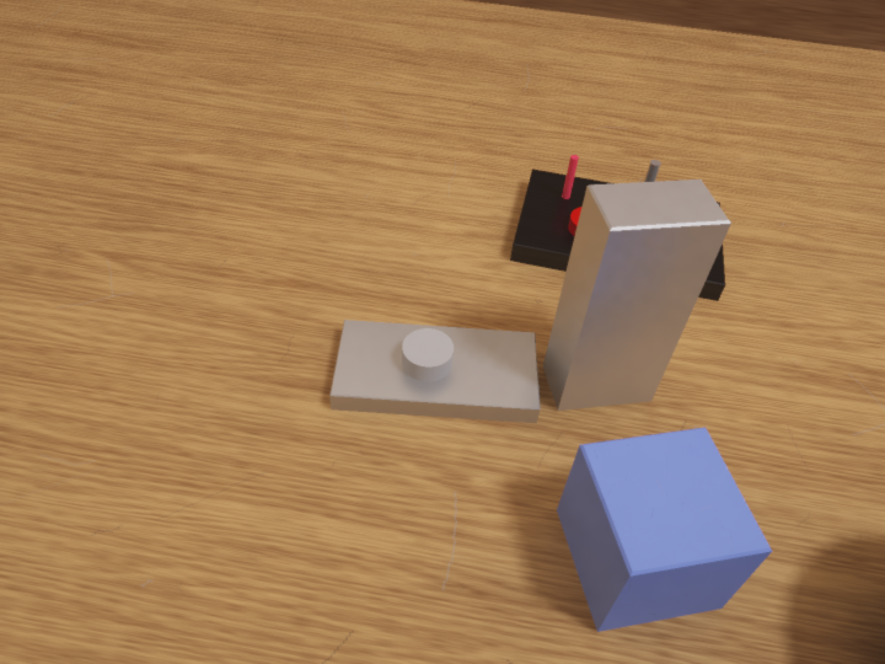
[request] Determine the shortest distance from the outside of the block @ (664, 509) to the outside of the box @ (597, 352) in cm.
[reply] About 4.5 centimeters
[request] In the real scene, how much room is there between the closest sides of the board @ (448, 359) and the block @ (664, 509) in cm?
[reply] About 4.2 centimeters
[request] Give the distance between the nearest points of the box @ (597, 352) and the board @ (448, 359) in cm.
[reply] About 0.4 centimeters
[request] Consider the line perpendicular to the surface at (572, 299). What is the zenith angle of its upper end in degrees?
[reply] About 90°
